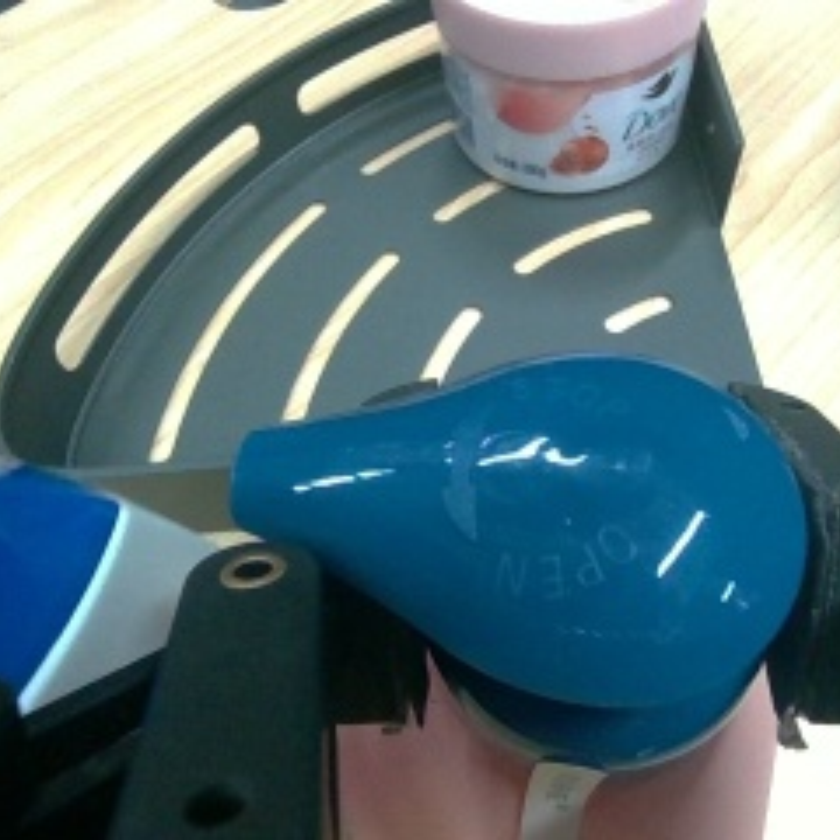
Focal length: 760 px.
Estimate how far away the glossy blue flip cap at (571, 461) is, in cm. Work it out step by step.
Real size ≈ 3.7 cm
Edge pixels: (437, 641), (647, 361)
Apparent size = √((647 − 437)² + (641 − 361)²) = 350 px
Distance from the camera = focal length × real size / apparent size = 760 × 3.7 / 350 = 8.0 cm
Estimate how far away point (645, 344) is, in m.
0.25
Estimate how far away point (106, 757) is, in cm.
6.5
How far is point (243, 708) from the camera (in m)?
0.06
